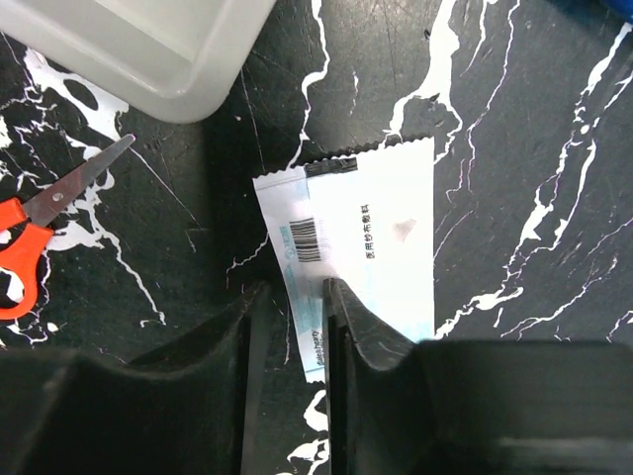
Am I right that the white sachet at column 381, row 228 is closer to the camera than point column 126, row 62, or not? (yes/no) No
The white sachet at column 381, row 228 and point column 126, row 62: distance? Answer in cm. 9.4
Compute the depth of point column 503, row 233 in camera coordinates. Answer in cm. 14.9
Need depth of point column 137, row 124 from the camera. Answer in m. 0.116
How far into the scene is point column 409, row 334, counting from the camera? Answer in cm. 17.2
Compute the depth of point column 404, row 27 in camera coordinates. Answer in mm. 109
